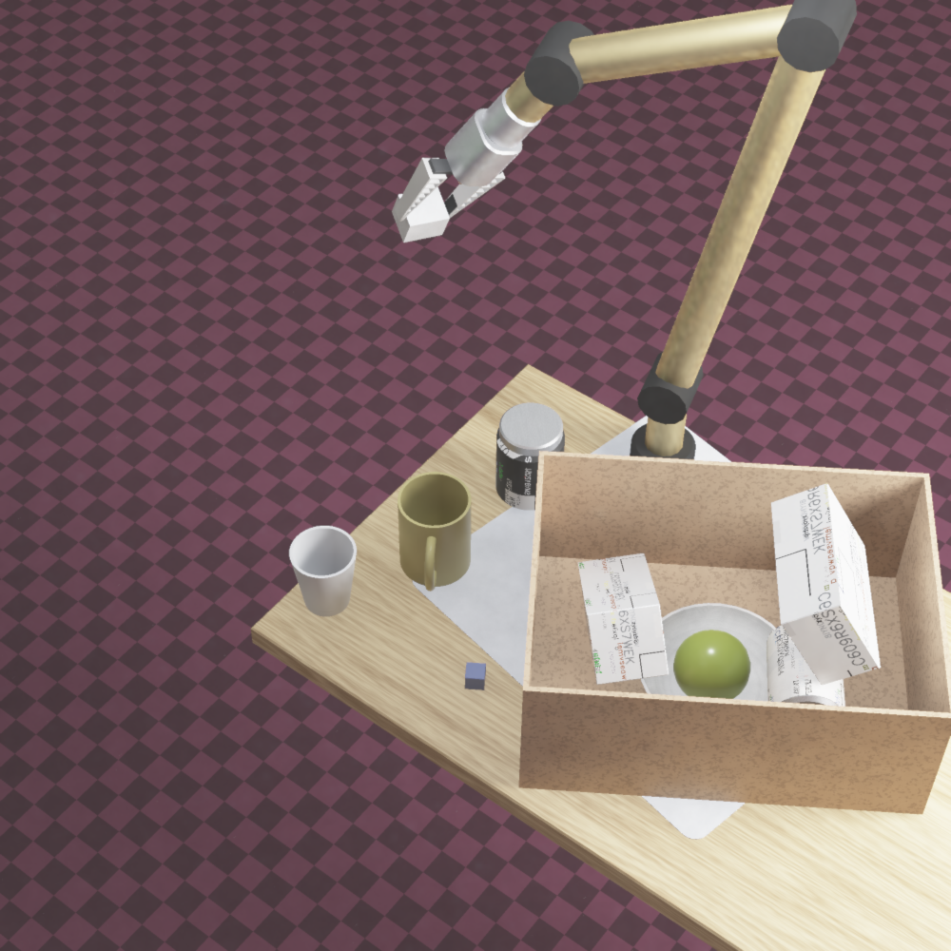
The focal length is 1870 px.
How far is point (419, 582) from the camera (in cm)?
202.7
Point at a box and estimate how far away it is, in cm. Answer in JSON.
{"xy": [824, 585], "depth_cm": 174.8}
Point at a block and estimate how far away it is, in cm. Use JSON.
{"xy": [423, 219], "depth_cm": 198.8}
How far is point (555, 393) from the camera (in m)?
2.22
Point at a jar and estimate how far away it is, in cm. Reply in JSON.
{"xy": [523, 451], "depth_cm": 202.3}
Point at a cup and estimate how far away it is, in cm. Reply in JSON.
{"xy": [324, 569], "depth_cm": 201.7}
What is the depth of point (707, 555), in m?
2.03
